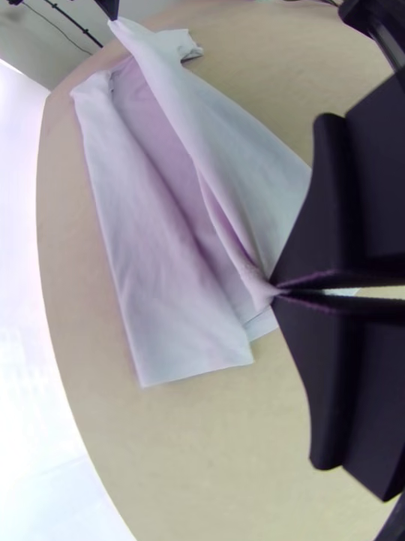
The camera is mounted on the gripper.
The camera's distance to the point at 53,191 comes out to 41.0 centimeters.
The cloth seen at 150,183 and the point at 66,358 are 26.4 centimeters apart.
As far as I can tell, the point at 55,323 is 33.9 centimeters from the camera.
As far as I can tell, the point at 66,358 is 31.6 centimeters from the camera.
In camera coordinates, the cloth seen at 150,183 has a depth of 30.6 centimeters.
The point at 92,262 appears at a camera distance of 32.3 centimeters.
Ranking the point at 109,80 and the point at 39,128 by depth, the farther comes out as the point at 39,128.
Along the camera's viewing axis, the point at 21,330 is 32.1 centimeters out.
